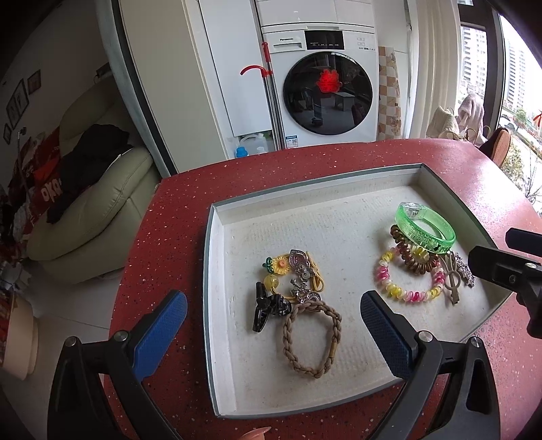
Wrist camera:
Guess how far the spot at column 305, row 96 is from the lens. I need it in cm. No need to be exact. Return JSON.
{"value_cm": 91}

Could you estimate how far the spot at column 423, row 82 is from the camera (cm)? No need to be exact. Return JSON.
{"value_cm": 67}

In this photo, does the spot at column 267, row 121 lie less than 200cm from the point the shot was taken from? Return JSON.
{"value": true}

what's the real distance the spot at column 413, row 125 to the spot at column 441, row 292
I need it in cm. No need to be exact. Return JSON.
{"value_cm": 122}

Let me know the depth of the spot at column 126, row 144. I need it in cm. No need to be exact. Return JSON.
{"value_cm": 88}

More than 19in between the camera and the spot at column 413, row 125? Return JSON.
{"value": true}

